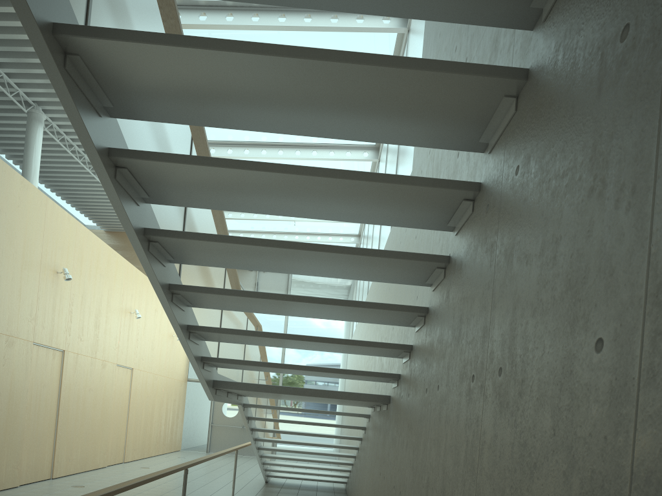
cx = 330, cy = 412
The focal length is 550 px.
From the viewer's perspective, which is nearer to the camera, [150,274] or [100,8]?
[100,8]

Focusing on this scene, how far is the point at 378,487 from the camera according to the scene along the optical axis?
196 inches

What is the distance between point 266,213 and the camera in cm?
268

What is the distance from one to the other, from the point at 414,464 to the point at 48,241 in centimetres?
707

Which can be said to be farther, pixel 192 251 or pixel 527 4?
pixel 192 251

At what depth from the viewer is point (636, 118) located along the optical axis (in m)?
1.07

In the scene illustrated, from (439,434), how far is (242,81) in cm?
164

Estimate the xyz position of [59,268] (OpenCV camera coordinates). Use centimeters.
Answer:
(-407, -216, 825)

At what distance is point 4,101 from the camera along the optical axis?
24.8ft

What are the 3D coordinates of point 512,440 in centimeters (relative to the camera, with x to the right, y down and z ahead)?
(53, 8, 160)

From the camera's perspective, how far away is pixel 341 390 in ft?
54.1

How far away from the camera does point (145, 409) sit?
1277 cm

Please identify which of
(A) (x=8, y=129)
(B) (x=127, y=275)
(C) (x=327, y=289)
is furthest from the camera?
(C) (x=327, y=289)

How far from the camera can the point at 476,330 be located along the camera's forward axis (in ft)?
6.88

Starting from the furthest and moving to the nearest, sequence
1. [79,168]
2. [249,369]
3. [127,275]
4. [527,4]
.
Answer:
[127,275] > [79,168] > [249,369] > [527,4]

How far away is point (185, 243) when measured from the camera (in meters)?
2.77

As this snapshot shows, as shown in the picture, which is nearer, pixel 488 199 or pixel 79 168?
pixel 488 199

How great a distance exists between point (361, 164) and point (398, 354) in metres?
7.79

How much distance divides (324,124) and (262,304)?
4.50ft

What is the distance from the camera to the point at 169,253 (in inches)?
117

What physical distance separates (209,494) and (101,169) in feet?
22.2

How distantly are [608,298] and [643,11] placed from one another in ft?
1.83

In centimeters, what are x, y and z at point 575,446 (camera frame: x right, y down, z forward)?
(53, 8, 120)
